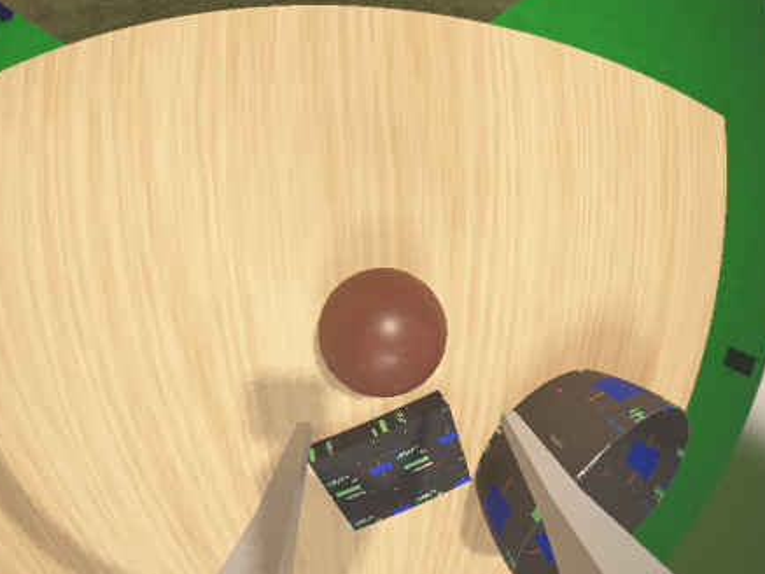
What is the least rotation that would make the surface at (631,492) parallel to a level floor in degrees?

About 86 deg

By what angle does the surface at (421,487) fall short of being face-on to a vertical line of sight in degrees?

About 0 deg

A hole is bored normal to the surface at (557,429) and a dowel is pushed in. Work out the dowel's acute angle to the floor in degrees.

About 5 deg

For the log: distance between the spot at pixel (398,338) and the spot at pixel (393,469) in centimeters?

About 12.6 centimeters

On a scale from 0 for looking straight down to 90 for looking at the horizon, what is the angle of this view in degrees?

About 20 deg

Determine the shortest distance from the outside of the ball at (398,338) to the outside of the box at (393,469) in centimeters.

About 4.0 centimeters

